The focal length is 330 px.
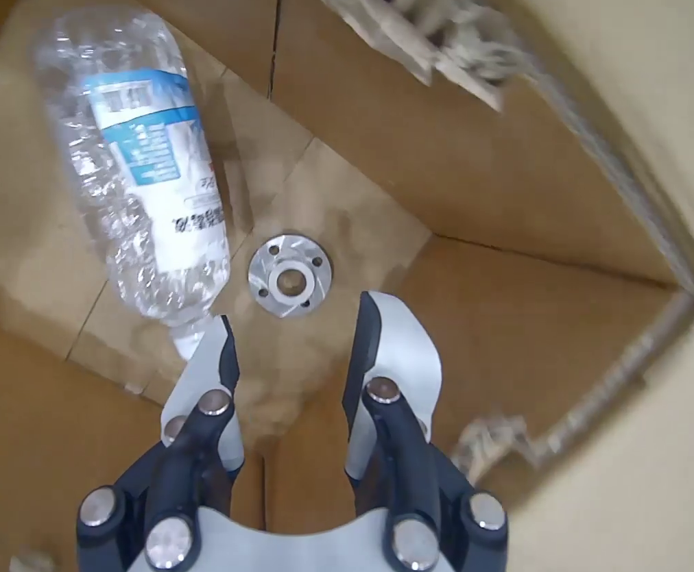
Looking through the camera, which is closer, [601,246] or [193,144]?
[601,246]

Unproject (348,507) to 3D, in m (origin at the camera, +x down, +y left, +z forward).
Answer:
(0.115, -0.001, 0.165)

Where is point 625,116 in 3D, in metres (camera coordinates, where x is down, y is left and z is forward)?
(-0.037, -0.061, 0.076)

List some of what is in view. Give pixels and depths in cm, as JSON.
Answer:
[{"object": "cardboard box", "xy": [494, 145], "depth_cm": 10.6}, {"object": "plastic bottle", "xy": [132, 167], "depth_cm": 15.0}]

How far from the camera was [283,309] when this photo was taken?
0.776ft

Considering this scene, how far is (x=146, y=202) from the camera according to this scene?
15.7 cm

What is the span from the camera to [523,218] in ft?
0.45

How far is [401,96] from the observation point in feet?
0.37

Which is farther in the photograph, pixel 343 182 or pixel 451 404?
pixel 343 182

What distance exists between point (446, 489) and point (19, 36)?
0.29m

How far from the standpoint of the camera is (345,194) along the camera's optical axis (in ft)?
0.75

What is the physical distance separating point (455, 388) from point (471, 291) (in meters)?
0.05

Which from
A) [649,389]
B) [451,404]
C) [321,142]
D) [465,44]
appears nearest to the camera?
[465,44]

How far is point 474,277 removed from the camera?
19.0 cm

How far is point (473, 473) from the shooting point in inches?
5.01

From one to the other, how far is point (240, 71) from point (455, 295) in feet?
0.57

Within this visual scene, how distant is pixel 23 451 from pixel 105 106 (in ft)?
0.62

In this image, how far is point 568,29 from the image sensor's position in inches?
2.67
